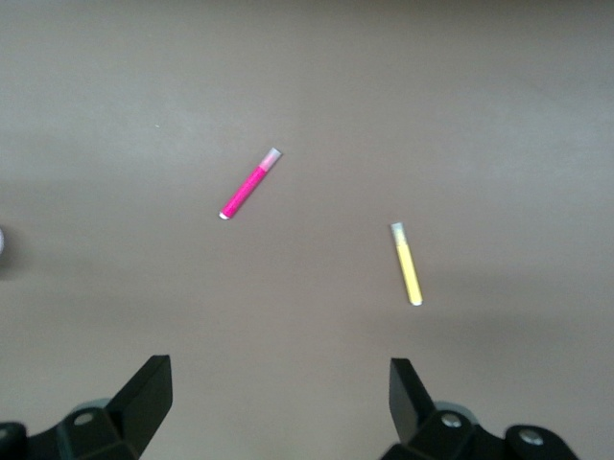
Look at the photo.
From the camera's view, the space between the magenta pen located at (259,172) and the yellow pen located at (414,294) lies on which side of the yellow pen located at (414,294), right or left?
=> left
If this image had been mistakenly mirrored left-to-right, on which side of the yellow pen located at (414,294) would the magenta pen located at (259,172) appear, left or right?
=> right
